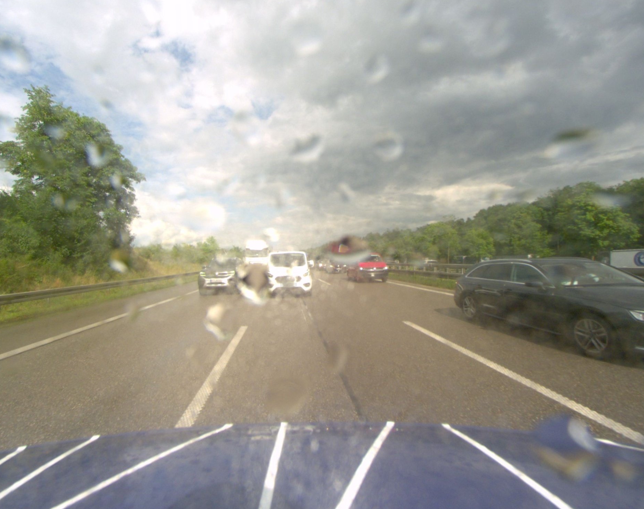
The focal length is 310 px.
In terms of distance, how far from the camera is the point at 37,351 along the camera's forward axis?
551 cm

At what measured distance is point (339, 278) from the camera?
2648 cm

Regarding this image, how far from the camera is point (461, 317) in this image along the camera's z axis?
8063mm

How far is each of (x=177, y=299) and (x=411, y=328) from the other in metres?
10.7

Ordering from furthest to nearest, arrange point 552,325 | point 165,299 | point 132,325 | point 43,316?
point 165,299, point 43,316, point 132,325, point 552,325

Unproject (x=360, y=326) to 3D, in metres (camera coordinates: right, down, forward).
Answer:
(0.88, 1.78, 7.83)

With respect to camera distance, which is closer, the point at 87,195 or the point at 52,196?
the point at 52,196

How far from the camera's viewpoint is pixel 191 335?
6.96 metres

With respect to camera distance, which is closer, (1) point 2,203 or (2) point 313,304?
(2) point 313,304

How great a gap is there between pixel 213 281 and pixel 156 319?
4.96 meters

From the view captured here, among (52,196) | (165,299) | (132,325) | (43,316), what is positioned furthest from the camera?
(52,196)

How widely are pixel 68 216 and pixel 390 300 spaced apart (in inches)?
732

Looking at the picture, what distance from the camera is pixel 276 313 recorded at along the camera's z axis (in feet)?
31.8

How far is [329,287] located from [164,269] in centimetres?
2733

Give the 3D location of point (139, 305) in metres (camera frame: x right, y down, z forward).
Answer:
(-7.59, 2.10, 12.10)

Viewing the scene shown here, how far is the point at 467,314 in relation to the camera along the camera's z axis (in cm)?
775

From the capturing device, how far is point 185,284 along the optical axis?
2409 cm

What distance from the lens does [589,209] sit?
42314mm

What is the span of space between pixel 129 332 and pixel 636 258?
2666 inches

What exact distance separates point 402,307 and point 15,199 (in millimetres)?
25852

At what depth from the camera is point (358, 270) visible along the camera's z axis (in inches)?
816

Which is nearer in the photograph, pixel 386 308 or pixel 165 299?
pixel 386 308

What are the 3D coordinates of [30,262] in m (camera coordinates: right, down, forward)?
(-14.41, 0.37, 13.86)
